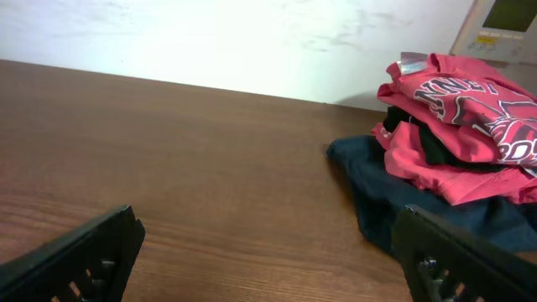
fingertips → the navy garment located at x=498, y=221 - 0.318 m
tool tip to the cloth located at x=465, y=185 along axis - 0.175 m
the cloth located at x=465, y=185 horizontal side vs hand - Right
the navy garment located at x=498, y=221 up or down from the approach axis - Down
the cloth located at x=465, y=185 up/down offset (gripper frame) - 0.083 m down
